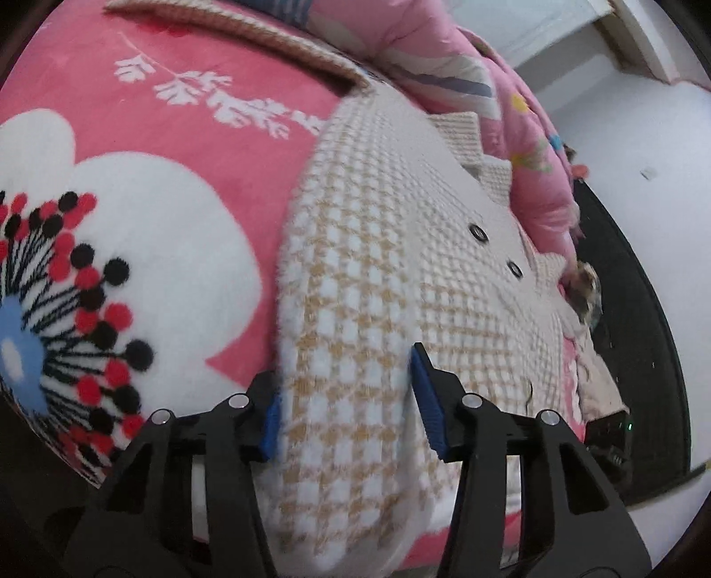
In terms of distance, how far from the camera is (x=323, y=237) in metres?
0.126

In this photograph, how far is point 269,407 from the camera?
7.6cm

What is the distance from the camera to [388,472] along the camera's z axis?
9.7 centimetres

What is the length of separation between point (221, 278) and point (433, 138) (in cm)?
43.4

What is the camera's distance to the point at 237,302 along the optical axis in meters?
0.100

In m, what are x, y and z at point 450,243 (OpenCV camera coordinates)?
(0.079, -0.034, 0.221)

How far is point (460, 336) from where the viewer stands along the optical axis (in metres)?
0.167

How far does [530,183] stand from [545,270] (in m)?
0.316

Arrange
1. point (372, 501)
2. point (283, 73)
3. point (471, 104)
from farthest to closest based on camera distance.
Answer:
point (471, 104) → point (283, 73) → point (372, 501)

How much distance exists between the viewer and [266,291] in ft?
0.365

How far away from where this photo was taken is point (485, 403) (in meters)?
0.074

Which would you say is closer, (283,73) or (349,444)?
(349,444)

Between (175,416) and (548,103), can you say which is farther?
(548,103)

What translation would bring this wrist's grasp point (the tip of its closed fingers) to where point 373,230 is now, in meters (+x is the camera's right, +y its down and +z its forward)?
(0.010, -0.064, 0.020)

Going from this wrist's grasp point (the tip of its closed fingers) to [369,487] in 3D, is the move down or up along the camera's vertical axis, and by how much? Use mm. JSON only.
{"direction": "down", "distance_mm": 49}

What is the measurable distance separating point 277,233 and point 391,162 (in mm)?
127

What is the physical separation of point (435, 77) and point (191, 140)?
0.598m

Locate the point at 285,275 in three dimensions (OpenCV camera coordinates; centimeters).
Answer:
(-2.9, -0.3, 10.9)

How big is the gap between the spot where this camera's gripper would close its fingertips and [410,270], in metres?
0.062

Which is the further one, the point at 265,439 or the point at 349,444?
the point at 349,444

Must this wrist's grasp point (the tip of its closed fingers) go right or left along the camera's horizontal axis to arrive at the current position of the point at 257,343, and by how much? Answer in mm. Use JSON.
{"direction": "left", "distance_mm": 38}

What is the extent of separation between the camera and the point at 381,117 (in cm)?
25.4

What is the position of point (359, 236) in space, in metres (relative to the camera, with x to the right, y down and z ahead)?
(0.001, -0.025, 0.141)

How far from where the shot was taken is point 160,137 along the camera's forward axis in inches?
3.84

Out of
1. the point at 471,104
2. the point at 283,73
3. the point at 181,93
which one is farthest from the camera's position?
the point at 471,104

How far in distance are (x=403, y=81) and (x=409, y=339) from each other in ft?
2.118

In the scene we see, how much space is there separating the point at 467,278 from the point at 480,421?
0.152 m
